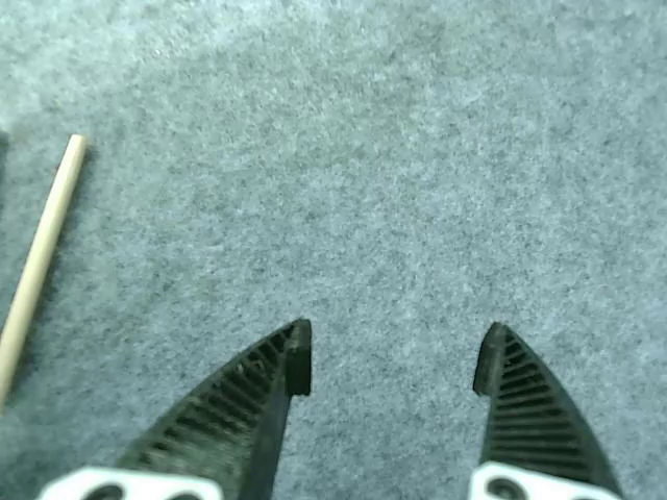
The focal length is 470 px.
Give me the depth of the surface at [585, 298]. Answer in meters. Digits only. 0.171
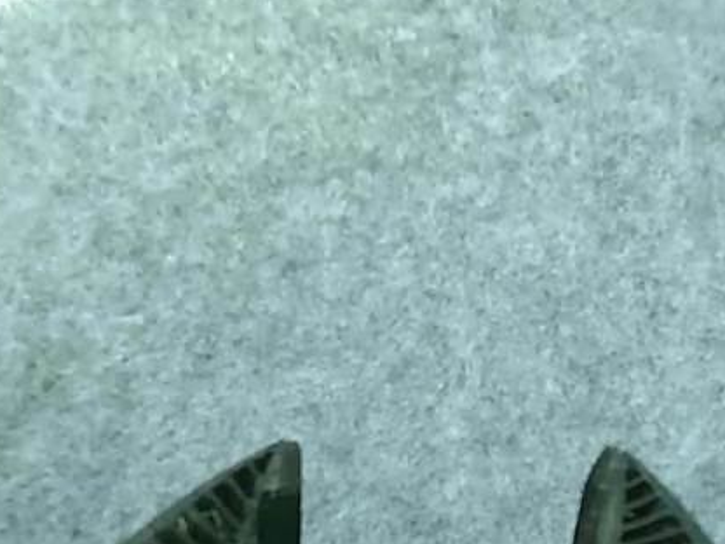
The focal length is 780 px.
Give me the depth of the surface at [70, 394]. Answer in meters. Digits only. 0.139
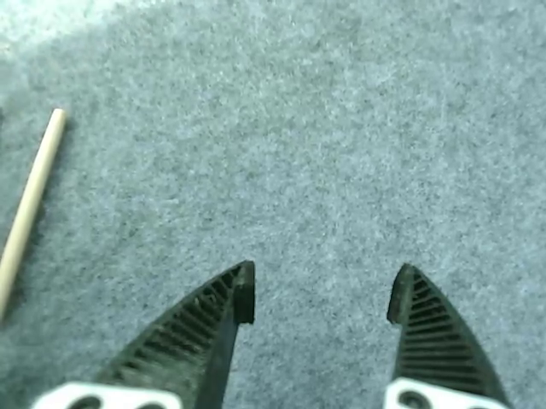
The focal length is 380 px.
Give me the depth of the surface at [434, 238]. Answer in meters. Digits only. 0.159
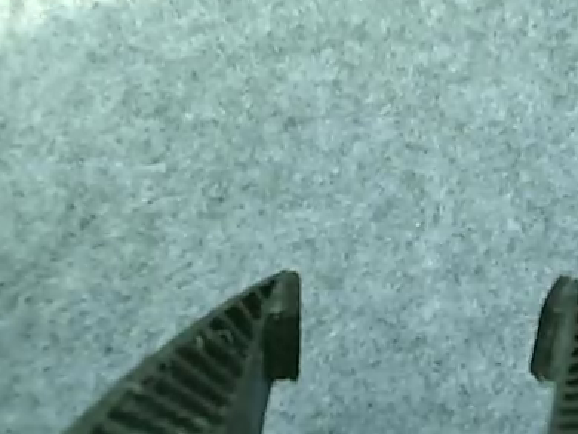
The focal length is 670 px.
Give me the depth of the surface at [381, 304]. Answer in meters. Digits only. 0.147
